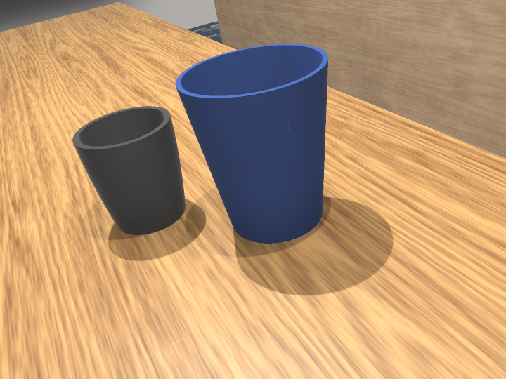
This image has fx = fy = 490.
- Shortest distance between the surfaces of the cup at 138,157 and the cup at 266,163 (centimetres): 2.3
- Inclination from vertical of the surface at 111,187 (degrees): 5
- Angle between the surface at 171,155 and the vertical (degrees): 4
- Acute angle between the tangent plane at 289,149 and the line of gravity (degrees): 7
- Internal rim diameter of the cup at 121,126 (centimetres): 5.9
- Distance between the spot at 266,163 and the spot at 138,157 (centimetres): 8.8
